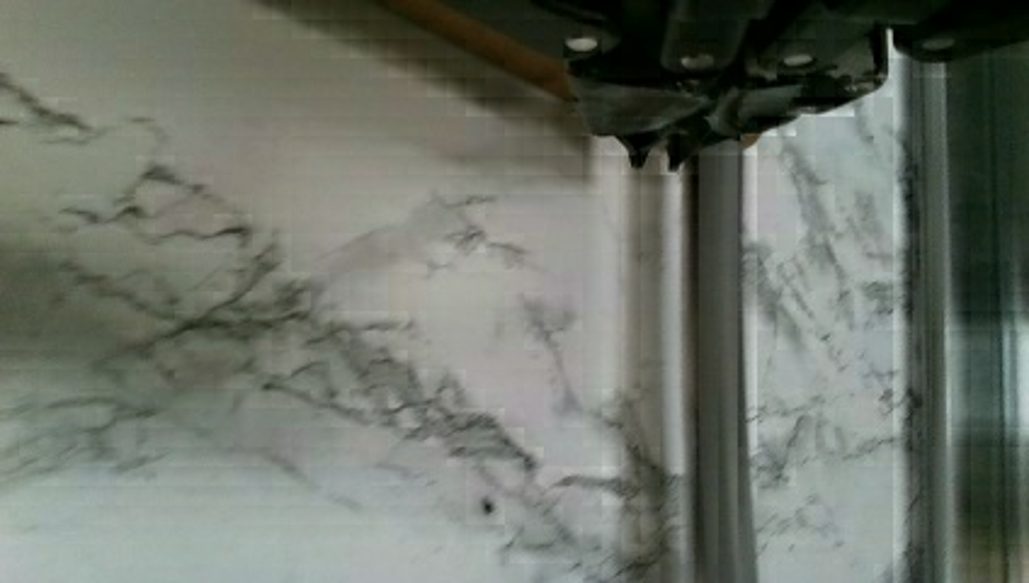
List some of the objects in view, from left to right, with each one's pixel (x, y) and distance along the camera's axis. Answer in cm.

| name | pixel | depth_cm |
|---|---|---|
| brown wooden strip | [549, 74] | 20.4 |
| gray metal rail | [726, 538] | 18.9 |

